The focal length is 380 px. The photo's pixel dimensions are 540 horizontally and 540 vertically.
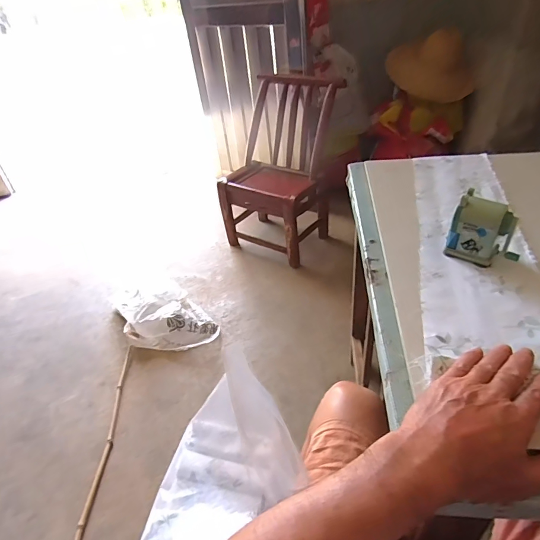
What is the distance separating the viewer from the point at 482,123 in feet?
5.56

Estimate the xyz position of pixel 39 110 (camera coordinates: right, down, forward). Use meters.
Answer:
(-1.333, -0.921, 2.224)

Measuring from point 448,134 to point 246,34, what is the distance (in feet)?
3.36

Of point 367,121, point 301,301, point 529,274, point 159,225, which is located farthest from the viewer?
point 159,225

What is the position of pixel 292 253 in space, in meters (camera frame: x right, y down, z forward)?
(0.088, -0.065, 1.475)

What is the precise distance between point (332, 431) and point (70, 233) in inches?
75.85

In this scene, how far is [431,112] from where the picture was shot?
69.36 inches

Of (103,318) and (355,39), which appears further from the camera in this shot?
(355,39)

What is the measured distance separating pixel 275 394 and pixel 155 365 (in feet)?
1.28

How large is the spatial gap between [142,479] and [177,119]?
2228mm

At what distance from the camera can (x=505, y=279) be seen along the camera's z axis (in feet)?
1.56

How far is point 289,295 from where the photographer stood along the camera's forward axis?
54.59 inches

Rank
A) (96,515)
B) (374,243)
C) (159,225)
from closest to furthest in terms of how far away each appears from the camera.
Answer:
(374,243) → (96,515) → (159,225)

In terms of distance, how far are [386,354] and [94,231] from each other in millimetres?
1948

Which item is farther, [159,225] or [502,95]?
[159,225]

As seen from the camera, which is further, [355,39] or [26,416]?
[355,39]

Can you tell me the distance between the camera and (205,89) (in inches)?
75.73

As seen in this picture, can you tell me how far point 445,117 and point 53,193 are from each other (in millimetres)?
2173

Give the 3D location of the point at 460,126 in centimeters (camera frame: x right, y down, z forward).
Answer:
(88.8, -66.7, 178.9)

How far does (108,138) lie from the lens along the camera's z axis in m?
2.46

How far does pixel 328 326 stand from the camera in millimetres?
1229

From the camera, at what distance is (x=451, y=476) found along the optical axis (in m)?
0.28

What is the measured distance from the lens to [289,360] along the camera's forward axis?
1.17 meters
